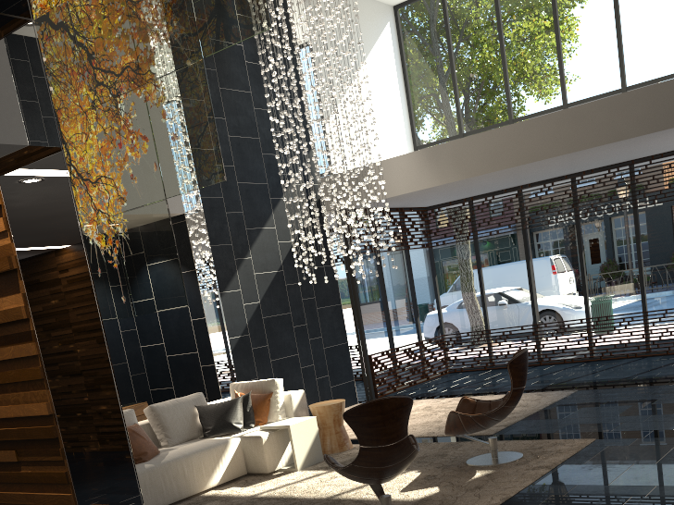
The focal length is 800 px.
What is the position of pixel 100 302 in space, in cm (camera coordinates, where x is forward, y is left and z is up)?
(489, 140, -31)

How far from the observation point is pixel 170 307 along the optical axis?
4515mm

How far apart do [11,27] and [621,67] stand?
10.0 m

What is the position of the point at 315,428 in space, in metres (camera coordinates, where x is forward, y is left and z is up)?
(7.79, 0.23, -1.71)

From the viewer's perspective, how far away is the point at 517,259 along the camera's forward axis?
1286 centimetres

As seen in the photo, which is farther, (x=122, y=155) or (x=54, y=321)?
(x=122, y=155)

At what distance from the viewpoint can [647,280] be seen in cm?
1161

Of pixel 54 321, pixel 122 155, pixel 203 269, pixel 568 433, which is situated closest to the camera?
pixel 54 321

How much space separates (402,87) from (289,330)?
16.7 feet

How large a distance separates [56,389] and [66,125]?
217 centimetres

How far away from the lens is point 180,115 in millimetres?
4343

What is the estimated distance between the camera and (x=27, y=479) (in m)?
3.28

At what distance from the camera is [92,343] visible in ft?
10.9

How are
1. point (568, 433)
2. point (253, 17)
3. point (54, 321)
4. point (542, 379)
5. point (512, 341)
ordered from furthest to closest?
point (512, 341) > point (542, 379) > point (568, 433) > point (253, 17) > point (54, 321)

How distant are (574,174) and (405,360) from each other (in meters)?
3.73

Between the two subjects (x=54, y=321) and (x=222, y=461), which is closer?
(x=54, y=321)

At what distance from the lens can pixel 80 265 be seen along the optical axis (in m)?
3.38

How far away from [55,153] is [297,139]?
27.1ft

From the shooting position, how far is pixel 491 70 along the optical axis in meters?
13.0

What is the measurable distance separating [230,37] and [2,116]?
1.22 meters

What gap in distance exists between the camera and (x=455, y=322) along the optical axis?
44.6 feet

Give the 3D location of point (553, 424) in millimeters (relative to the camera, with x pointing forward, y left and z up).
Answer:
(7720, -2155, -1675)

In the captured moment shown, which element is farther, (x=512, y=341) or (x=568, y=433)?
(x=512, y=341)
